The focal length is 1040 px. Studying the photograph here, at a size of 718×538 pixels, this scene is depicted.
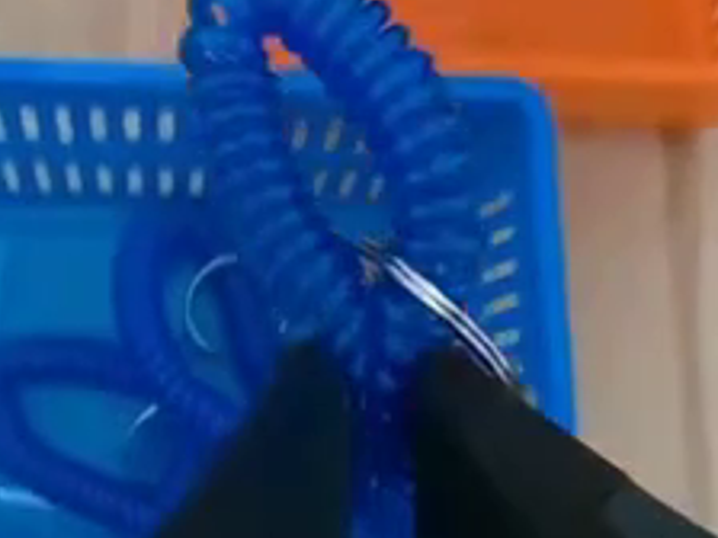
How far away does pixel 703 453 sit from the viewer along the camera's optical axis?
0.27 metres

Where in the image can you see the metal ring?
(431, 299)

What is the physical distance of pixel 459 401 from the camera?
0.09 metres

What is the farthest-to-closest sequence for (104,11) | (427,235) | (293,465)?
1. (104,11)
2. (427,235)
3. (293,465)

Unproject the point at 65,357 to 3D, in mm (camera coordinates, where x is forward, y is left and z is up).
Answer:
(237, 68, -20)

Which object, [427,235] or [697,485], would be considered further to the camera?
[697,485]

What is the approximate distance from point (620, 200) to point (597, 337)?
0.04 meters

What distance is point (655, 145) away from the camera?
0.911 feet

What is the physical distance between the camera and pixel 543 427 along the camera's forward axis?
87 mm

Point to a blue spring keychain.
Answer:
(312, 145)

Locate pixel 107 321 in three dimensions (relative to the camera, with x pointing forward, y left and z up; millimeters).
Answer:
(241, 59, -12)

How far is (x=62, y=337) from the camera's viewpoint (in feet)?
0.78

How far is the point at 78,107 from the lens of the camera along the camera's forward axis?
0.20 m

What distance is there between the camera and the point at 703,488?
0.26m

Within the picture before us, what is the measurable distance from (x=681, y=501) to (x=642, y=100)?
0.10 m

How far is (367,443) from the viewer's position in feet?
0.32

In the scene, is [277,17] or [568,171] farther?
[568,171]

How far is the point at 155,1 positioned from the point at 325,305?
18.2 centimetres

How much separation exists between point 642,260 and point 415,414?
0.619 ft
